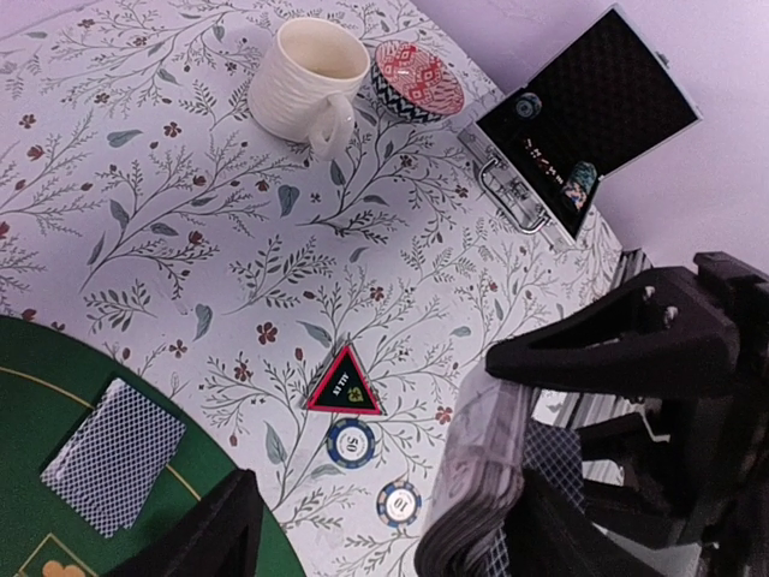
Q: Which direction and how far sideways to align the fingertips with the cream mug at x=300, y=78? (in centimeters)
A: 6.7 cm to the left
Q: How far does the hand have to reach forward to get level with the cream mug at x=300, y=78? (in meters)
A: Roughly 0.280 m
